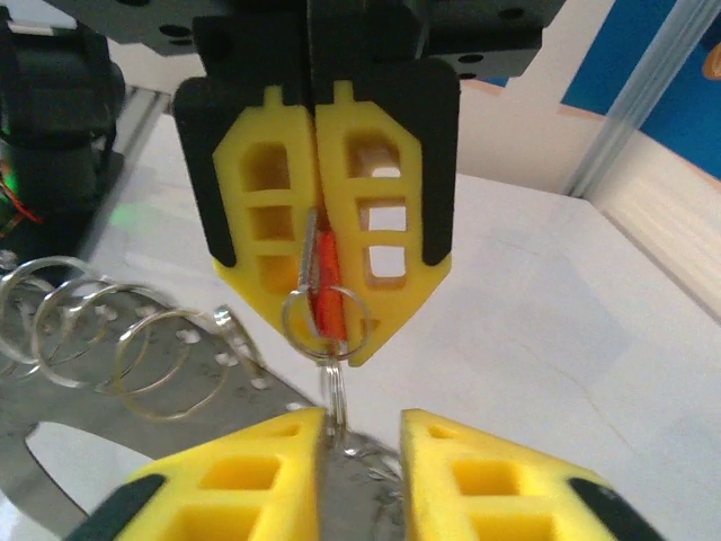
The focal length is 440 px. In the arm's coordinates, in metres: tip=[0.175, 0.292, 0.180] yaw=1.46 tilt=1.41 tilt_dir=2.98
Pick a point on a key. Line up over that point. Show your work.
Key: pixel (329, 281)
Where the gripper would land: below the image
Gap right in the image: about -0.015 m
Gap up in the image: about 0.015 m
Image right, in the arm's axes = (cos(yaw), sin(yaw)) = (cos(1.46), sin(1.46)) = (0.111, 0.994)
Image up, in the arm's axes = (-sin(yaw), cos(yaw)) = (-0.994, 0.111)
Move = gap right * image right + gap up * image up = -0.015 * (0.111, 0.994) + 0.015 * (-0.994, 0.111) = (-0.017, -0.013) m
Goal = tip + move = (0.175, 0.292) + (-0.017, -0.013) = (0.158, 0.279) m
Length of the move = sqrt((-0.017)^2 + (-0.013)^2) = 0.021 m
Already lined up (within 0.02 m)? 0.021 >= 0.02, so no
